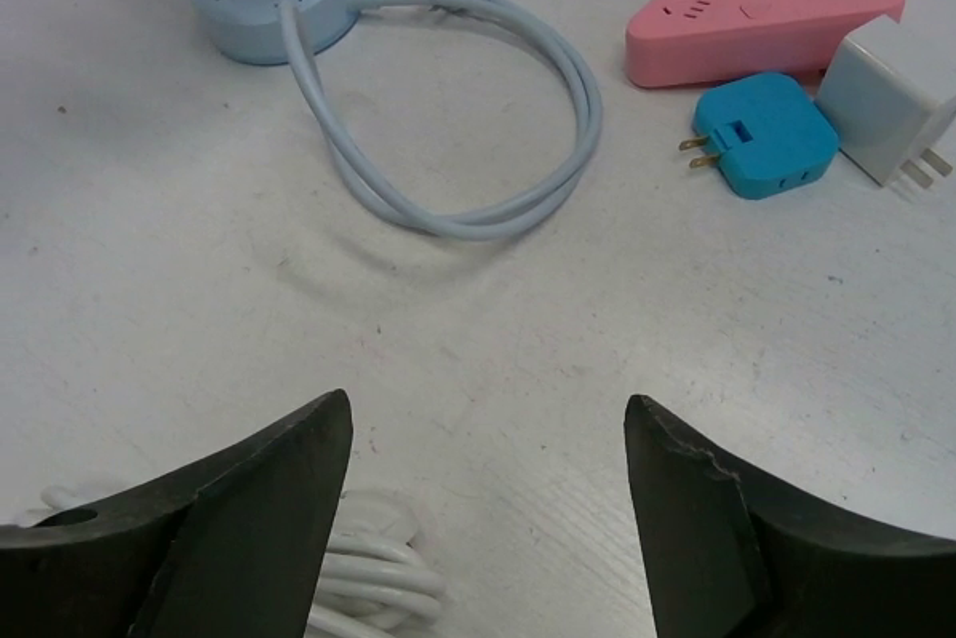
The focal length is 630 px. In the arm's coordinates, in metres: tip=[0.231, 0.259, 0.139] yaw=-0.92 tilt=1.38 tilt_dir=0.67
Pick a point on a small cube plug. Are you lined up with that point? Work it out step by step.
Small cube plug: pixel (764, 135)
Going straight down, the gripper lands at: (523, 521)
Offset right in the image ≈ 0.124 m
Offset up in the image ≈ 0.184 m
Image right, in the arm's axes = (cos(yaw), sin(yaw)) = (cos(-0.92), sin(-0.92)) = (0.606, -0.796)
Image up, in the arm's axes = (-sin(yaw), cos(yaw)) = (0.796, 0.606)
Move = offset right × image right + offset up × image up = 0.124 × (0.606, -0.796) + 0.184 × (0.796, 0.606) = (0.222, 0.013) m
New position = tip + move = (0.231, 0.259) + (0.222, 0.013) = (0.453, 0.272) m
Length of the move = √(0.222² + 0.013²) = 0.222 m
Lined up (within 0.02 m)? 0.222 ≥ 0.02, so no
